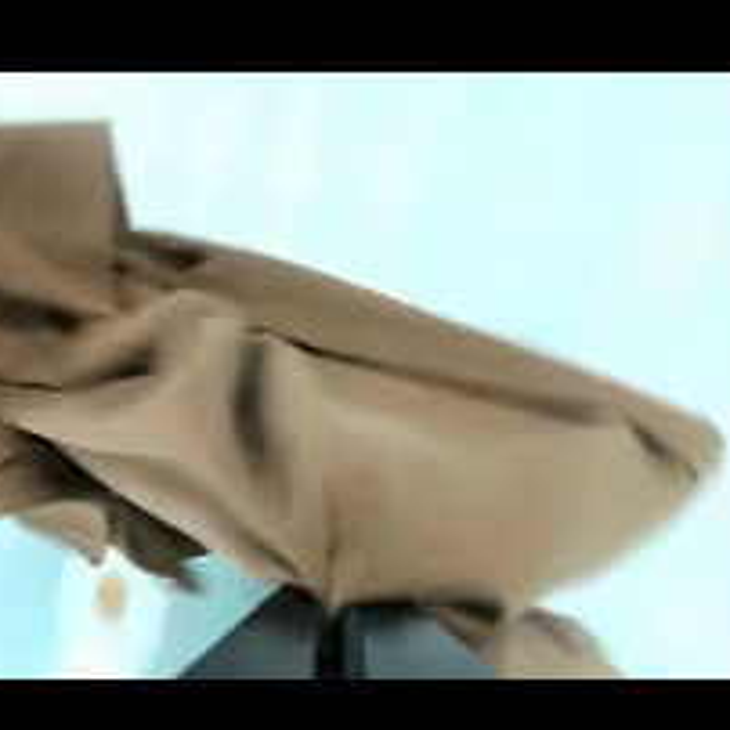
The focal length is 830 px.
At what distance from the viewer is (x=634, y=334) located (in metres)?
0.410

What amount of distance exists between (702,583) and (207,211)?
1.192 ft

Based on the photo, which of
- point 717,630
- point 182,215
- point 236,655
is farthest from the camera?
point 182,215

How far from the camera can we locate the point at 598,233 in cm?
41.6

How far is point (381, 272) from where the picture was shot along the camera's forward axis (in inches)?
18.78

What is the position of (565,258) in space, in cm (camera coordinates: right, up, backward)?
(10.0, 5.3, -42.5)

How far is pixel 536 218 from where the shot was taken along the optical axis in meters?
0.431

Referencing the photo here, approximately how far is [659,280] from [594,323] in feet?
0.118

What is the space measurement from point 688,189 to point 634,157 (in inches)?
1.17

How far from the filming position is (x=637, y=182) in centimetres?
40.5

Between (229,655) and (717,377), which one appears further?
(717,377)

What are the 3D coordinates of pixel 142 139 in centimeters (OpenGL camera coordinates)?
(-15.3, 15.5, -57.4)

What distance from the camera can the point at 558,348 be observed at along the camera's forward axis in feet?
1.401

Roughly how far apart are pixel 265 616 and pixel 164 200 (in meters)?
0.455

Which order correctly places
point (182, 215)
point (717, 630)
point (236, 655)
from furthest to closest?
point (182, 215) > point (717, 630) > point (236, 655)

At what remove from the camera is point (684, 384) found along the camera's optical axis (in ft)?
1.310

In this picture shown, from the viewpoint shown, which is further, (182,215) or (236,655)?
(182,215)

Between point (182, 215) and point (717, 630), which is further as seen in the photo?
point (182, 215)

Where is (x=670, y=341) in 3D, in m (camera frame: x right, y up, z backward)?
(0.144, 0.011, -0.402)

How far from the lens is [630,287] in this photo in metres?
0.410

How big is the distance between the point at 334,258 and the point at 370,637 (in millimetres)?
360

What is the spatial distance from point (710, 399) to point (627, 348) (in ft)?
0.146

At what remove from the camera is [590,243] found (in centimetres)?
41.8
